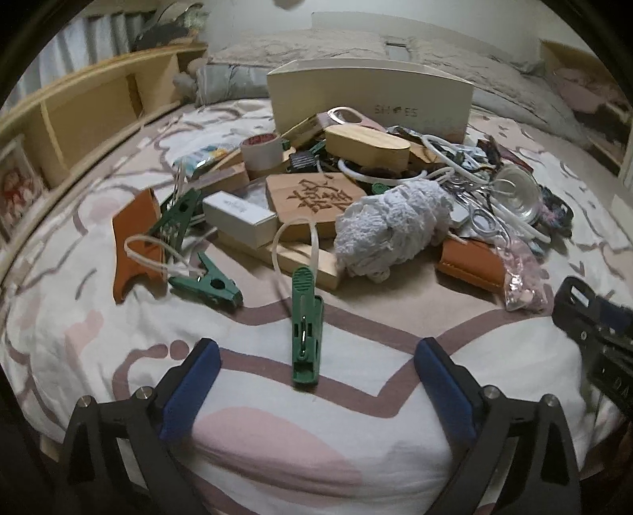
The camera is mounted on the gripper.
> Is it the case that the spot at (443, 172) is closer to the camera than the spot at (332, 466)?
no
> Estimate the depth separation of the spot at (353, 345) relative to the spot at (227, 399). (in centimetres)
2.2cm
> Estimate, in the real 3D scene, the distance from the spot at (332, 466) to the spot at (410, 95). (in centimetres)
39.1cm
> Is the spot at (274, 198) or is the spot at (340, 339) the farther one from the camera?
the spot at (274, 198)
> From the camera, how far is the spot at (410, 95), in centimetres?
27.3cm
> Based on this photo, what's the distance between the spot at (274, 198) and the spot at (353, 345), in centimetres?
10.8cm
